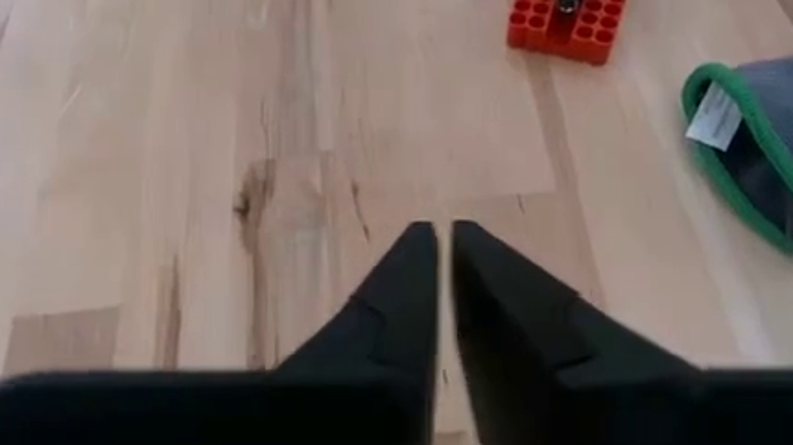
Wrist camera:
[request] From which side of the photo should a sideways-moving cover start so that the green cuff near (709, 72) stays visible longer than the red studded block near (574, 36), left or right?
[reply] Left.
[request] An arm moving in from the image's right side grabs the first object it reaches horizontally. Which is it, the red studded block near (574, 36) or the green cuff near (709, 72)?
[reply] The green cuff.
